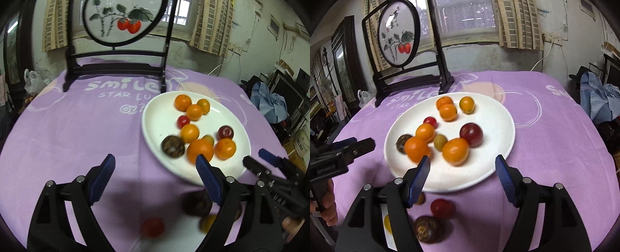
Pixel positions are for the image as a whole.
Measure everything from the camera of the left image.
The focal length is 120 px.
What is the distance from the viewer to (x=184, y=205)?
0.435 ft

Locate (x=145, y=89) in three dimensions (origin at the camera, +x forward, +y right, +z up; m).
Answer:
(0.344, -0.028, 0.099)

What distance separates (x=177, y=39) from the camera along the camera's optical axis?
78.5cm

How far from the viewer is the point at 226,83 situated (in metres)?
0.472

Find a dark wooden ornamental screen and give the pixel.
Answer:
[123, 21]

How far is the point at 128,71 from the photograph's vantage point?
0.369 m

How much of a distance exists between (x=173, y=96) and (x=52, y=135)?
308 mm

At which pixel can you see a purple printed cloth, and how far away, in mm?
[67, 126], 211 mm

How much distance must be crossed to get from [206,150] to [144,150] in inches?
4.15

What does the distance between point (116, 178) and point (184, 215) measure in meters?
0.119

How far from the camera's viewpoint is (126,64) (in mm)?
359

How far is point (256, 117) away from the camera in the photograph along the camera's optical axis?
1.082 feet

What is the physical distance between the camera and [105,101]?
0.285 m

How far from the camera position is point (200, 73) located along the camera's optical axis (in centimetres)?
48.7

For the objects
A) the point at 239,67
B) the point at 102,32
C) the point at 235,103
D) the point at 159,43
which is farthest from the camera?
the point at 239,67

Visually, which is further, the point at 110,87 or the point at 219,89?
the point at 219,89

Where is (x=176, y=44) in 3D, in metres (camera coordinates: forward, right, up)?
(0.821, 0.178, 0.649)

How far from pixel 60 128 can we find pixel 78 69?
10.29 inches

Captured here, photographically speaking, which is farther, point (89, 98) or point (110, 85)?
point (110, 85)

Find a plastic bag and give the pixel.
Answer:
(33, 81)
